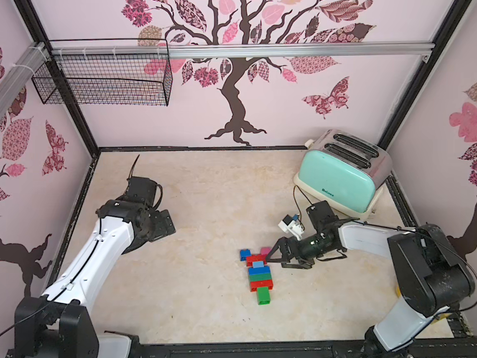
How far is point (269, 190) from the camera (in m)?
1.11
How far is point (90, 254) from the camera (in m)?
0.49
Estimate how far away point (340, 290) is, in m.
0.88
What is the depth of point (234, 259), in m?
0.93
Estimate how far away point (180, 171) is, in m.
1.17
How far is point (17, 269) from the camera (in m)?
0.82
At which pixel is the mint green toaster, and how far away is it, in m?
(349, 173), 0.922 m
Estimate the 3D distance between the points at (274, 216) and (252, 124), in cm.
38.7
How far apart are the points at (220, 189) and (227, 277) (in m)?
0.33
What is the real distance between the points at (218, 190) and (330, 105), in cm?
53.9
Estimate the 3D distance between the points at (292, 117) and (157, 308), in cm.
82.9
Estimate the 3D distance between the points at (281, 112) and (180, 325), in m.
0.81
